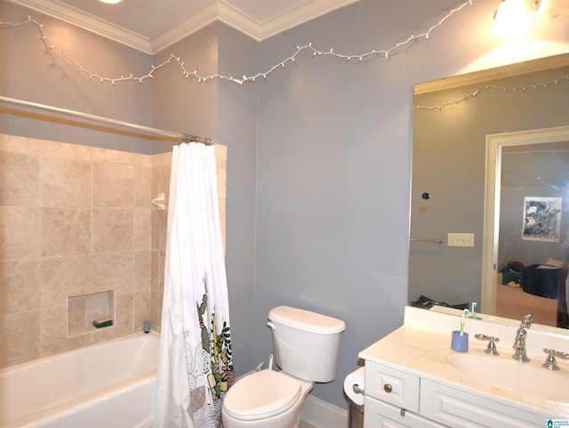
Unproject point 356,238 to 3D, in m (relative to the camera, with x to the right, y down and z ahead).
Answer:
(0.44, 0.15, 1.99)

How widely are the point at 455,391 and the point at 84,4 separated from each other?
2.98 meters

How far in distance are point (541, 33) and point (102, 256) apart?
2.84 m

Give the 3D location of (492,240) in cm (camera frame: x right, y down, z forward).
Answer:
(99, 13, 156)

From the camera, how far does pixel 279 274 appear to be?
2375mm

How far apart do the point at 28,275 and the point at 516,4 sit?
297 centimetres

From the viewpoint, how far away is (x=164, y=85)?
2609 mm

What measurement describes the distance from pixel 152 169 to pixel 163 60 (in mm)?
881

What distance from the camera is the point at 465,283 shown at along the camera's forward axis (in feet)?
5.38

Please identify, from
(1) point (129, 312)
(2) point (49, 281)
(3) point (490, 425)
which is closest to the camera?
(3) point (490, 425)

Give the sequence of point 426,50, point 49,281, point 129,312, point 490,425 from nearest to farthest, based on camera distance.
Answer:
point 490,425 < point 426,50 < point 49,281 < point 129,312

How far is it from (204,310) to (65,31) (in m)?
2.11

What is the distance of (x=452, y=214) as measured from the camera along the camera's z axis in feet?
5.53

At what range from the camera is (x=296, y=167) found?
2268 mm

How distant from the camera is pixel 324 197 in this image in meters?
2.13

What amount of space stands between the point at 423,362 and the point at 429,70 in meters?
1.44

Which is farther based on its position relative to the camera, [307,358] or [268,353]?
[268,353]

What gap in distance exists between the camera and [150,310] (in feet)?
8.61

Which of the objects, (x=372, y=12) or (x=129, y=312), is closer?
(x=372, y=12)

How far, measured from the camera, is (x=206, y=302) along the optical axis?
1952 millimetres

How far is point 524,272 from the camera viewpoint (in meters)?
1.48

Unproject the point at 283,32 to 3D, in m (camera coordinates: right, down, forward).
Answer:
(-0.01, -1.30, 2.34)

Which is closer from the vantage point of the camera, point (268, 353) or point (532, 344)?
point (532, 344)
